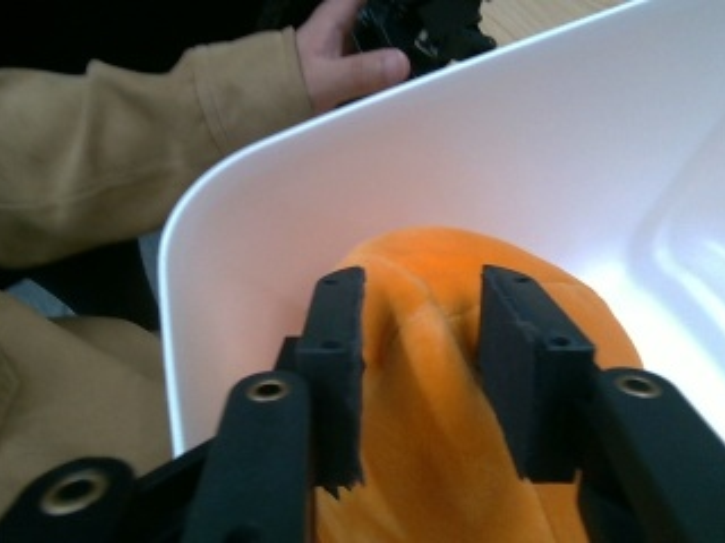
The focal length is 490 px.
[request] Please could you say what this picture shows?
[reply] The picture shows a dark gripper's jaws on either side of a soft orange item inside a white bin, with a person's arm and hand next to it.
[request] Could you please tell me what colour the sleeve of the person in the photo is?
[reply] The person's sleeve is tan.
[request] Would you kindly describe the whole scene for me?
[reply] A black two-fingered gripper is positioned around a soft orange object in a white container. Beside the container, a person in tan clothing has a hand near a dark object, and a bit of wood-like surface is visible at the top.
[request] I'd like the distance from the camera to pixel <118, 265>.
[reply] 376 millimetres
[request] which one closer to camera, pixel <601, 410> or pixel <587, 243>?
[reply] pixel <601, 410>
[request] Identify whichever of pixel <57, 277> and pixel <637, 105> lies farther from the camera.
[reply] pixel <57, 277>
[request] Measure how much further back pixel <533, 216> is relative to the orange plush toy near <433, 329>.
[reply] 128 millimetres
